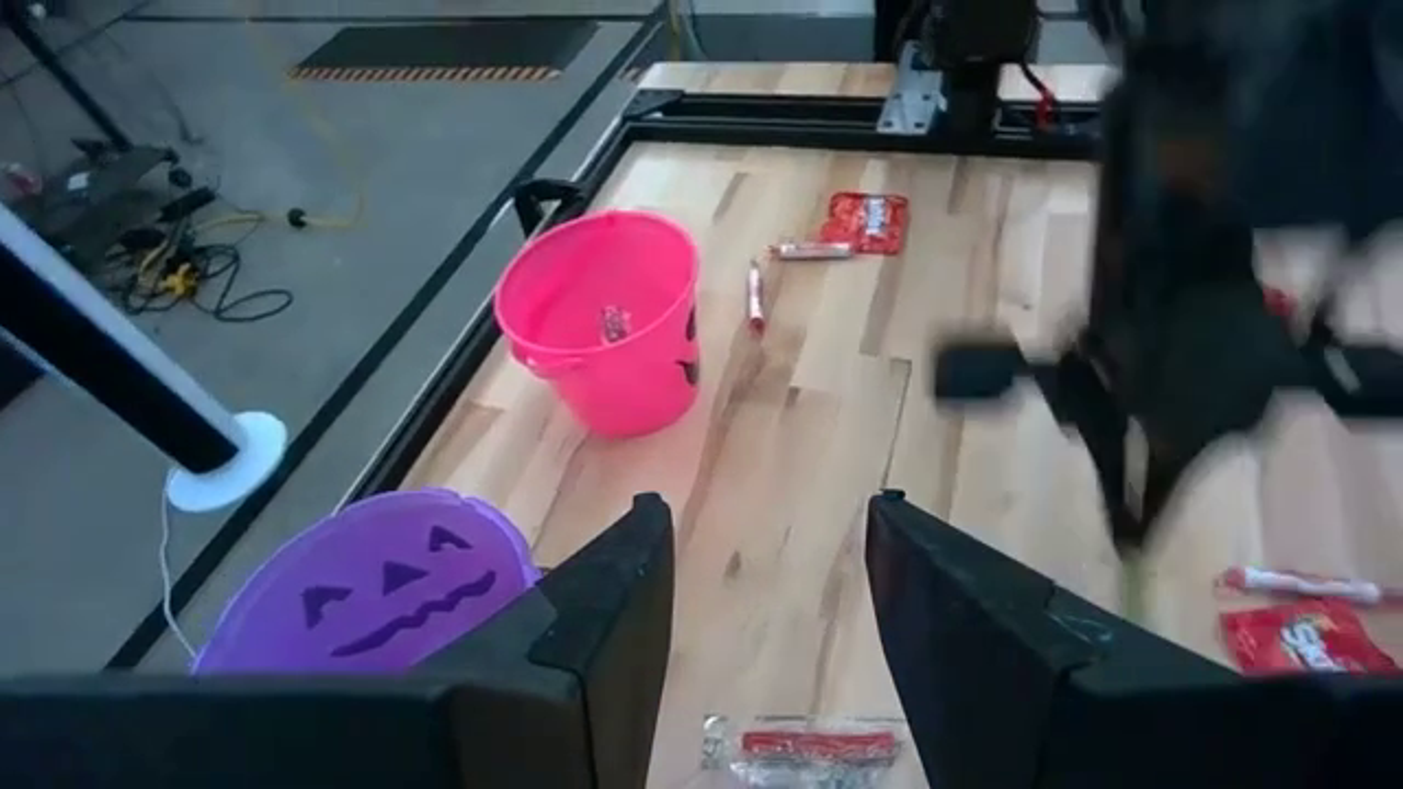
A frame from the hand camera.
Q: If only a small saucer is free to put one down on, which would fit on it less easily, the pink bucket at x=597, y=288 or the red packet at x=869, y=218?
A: the pink bucket
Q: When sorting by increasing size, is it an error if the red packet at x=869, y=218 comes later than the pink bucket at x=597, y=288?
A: yes
